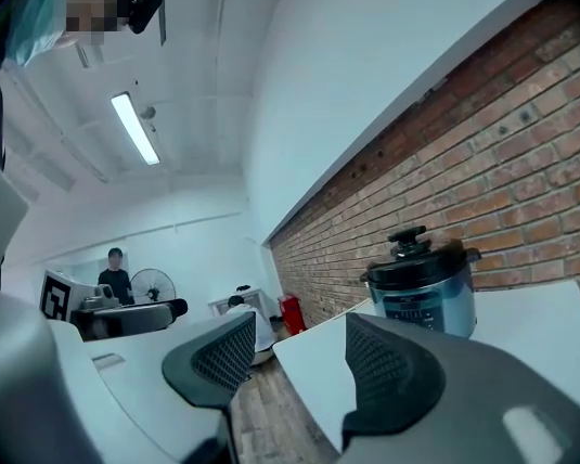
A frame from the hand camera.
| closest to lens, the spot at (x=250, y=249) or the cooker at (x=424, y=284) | the cooker at (x=424, y=284) |
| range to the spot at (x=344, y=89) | 0.54 metres |
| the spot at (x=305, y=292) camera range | 1.79 metres |
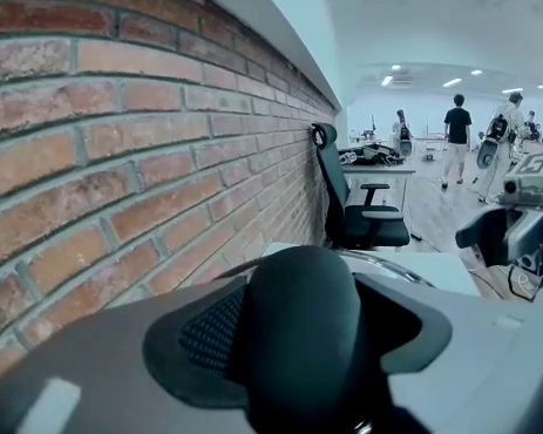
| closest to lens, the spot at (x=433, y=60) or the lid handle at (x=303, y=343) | the lid handle at (x=303, y=343) |
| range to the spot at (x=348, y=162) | 1.53 metres |
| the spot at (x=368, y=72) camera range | 3.61 metres |
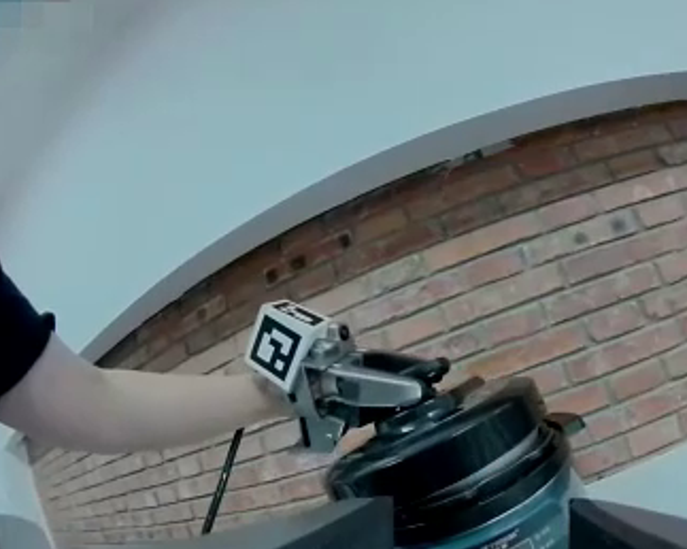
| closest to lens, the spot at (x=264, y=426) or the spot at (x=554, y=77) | the spot at (x=554, y=77) |
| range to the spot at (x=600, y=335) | 0.43 metres |
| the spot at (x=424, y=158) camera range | 0.60 metres |
